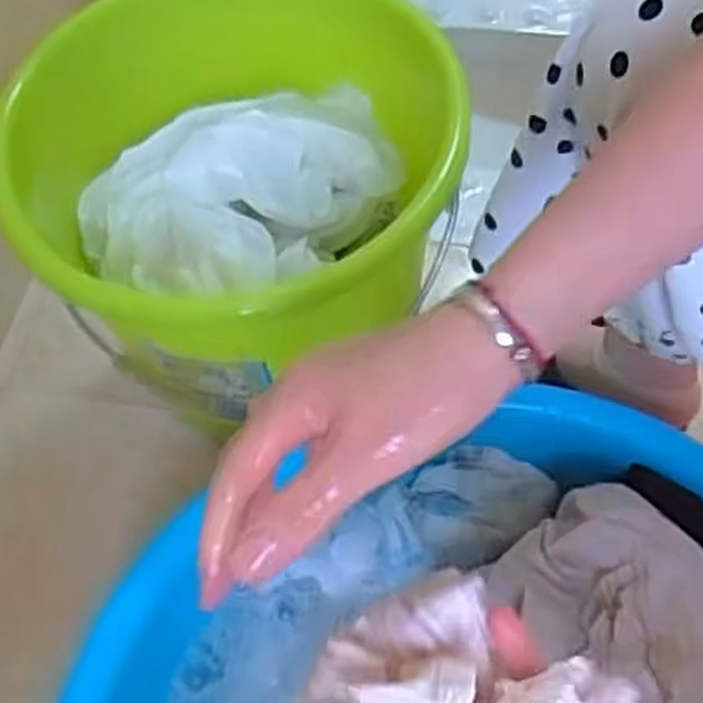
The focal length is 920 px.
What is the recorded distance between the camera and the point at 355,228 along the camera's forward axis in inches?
29.89

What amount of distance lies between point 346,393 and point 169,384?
1.222 ft

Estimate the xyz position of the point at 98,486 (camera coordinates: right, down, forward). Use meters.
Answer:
(-0.216, 0.113, 0.839)

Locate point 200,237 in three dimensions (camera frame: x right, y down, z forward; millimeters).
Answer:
(-105, -82, 652)

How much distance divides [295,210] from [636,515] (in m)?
0.321

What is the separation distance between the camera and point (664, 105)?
326mm

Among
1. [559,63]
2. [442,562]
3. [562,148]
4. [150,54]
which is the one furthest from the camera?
[150,54]

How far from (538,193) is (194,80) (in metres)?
0.380

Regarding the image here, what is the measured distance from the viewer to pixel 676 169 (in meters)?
0.326

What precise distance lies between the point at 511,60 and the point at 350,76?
410mm

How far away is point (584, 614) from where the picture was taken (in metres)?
0.541

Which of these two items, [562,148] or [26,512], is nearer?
[562,148]

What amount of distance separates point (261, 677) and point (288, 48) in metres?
0.474

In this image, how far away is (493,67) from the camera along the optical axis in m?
1.108

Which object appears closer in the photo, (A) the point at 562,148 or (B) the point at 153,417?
(A) the point at 562,148

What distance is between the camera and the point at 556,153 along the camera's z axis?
1.679ft

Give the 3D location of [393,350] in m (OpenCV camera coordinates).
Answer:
(0.015, -0.001, 0.328)

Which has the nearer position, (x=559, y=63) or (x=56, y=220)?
(x=559, y=63)

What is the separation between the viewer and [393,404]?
32.3cm

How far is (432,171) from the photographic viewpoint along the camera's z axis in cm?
82.2

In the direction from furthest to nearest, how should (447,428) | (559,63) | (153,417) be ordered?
(153,417) → (559,63) → (447,428)

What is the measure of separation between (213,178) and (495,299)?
364mm

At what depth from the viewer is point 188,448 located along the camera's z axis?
2.766 feet
